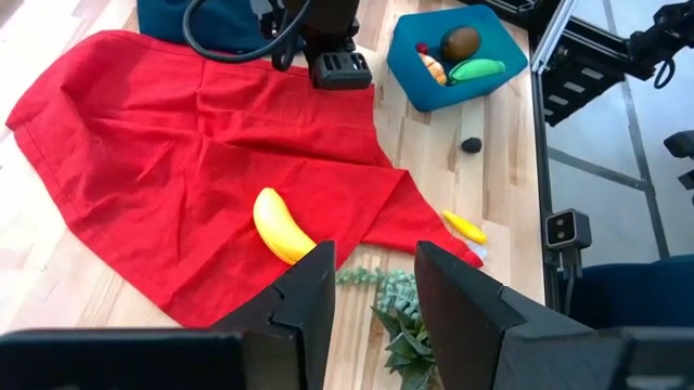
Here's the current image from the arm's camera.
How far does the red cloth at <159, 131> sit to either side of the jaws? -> left 21.2 cm
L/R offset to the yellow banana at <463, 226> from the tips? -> right 13.2 cm
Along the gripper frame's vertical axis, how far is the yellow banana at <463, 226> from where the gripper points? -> down 12.8 cm
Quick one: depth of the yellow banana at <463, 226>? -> about 43.9 cm
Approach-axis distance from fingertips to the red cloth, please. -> about 27.5 cm
